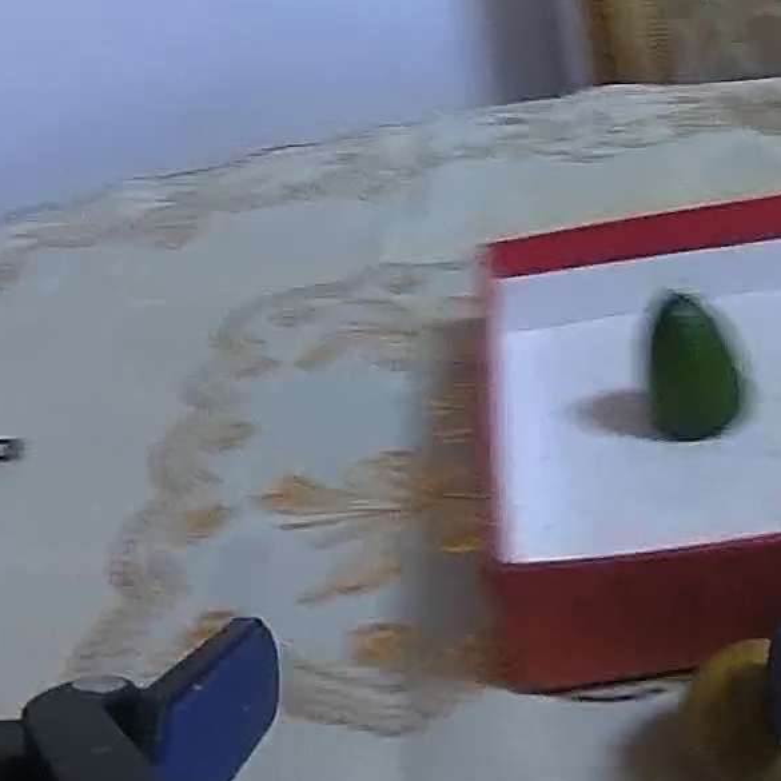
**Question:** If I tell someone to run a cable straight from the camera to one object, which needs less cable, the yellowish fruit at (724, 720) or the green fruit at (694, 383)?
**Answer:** the yellowish fruit

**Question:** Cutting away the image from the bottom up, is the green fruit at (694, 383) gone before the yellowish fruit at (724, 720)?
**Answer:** no

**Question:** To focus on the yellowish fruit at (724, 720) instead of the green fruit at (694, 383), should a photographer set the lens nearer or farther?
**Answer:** nearer

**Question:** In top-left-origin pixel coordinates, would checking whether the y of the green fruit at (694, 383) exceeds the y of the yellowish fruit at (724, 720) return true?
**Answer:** no

